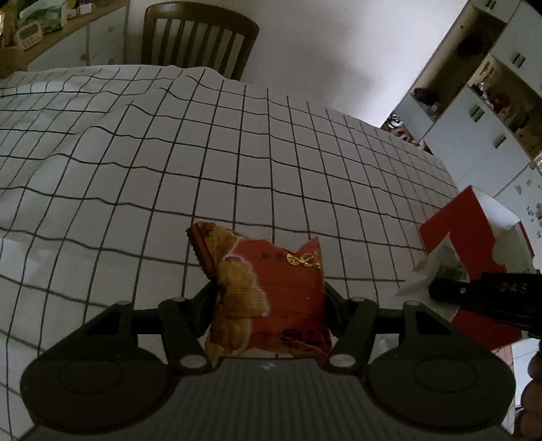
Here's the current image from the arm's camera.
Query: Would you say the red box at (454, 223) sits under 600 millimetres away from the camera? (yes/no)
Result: yes
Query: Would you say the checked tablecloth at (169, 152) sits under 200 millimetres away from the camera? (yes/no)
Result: no
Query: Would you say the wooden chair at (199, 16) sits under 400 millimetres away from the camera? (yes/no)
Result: no
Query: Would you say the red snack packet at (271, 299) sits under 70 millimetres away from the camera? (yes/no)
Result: no
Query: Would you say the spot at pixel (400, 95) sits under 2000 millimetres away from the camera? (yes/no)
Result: yes
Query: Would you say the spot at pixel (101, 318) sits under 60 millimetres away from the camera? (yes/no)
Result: no
